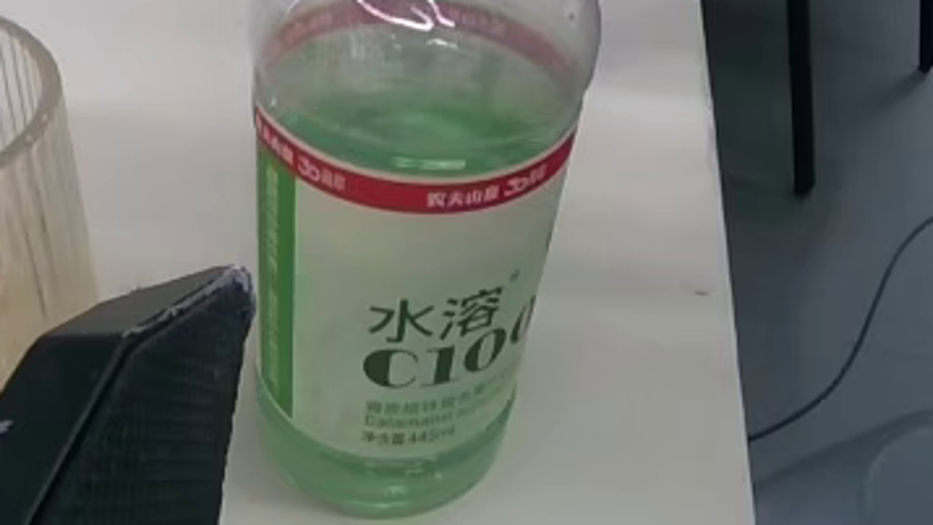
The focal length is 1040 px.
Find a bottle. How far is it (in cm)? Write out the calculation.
Pixel: (422, 27)
Endpoints: (253, 27), (598, 46)
Size in pixels = sqrt((598 - 253)**2 + (46 - 27)**2) = 346 px
Physical size ~ 6.0 cm
Depth = focal length * physical size / size in pixels = 1040 * 6.0 / 346 = 18.0 cm
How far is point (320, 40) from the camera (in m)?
0.171
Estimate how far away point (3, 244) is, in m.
0.186
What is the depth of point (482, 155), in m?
0.178
